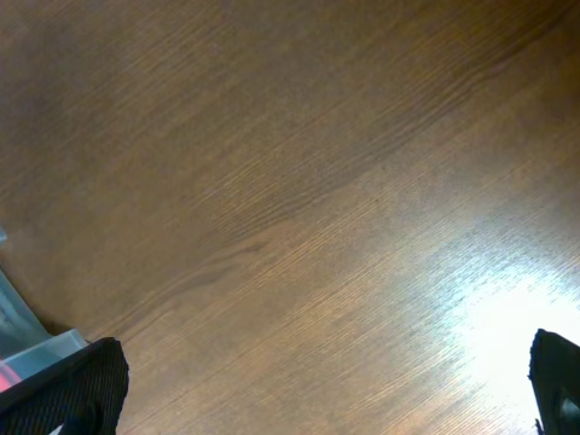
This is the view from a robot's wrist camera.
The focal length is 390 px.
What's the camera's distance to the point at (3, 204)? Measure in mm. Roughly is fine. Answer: 370mm
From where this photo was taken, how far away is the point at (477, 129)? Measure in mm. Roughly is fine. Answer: 355mm
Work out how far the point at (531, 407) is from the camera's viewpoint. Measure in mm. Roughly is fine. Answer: 374mm
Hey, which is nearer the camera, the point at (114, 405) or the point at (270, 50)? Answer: the point at (114, 405)
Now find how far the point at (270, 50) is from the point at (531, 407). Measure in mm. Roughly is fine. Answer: 427mm
